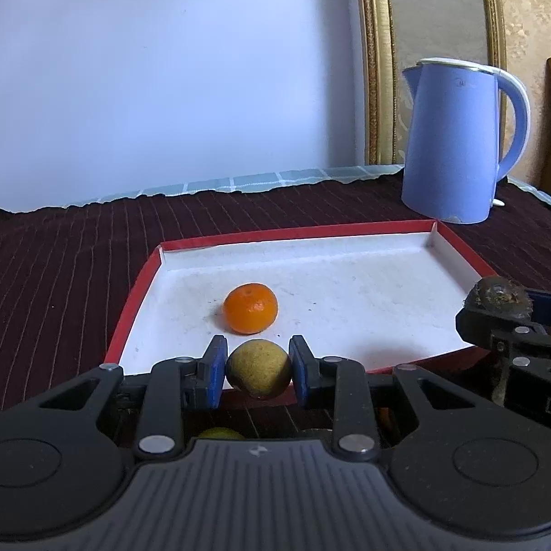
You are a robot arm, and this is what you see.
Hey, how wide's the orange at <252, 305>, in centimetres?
4.3 centimetres
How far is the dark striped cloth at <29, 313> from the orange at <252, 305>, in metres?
0.252 metres
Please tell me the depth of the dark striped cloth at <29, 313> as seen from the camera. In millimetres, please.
311 millimetres
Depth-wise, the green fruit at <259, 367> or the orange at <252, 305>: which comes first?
The green fruit
